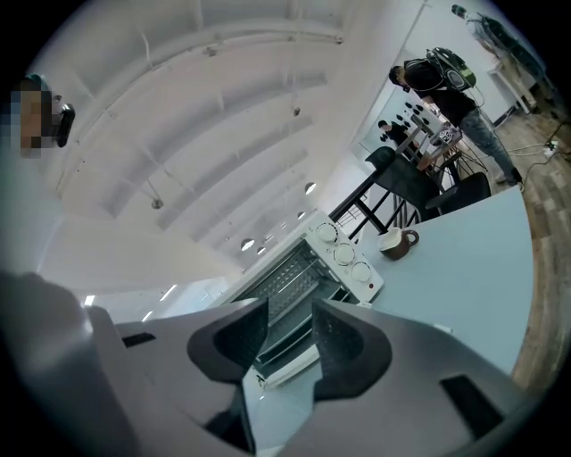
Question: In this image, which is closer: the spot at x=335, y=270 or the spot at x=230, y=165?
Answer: The spot at x=335, y=270.

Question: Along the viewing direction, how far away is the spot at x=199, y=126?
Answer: 188.1 cm.

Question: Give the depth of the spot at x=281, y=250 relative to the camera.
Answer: 30.7 cm.

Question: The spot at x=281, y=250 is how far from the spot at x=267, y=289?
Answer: 30.5 cm.

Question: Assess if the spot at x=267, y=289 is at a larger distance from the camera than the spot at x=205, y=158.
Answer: No.

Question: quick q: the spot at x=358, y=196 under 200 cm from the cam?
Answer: Yes.

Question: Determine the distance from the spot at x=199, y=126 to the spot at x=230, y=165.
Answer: 144.5 cm.

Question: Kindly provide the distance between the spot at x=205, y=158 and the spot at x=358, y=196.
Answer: 325.5 cm.

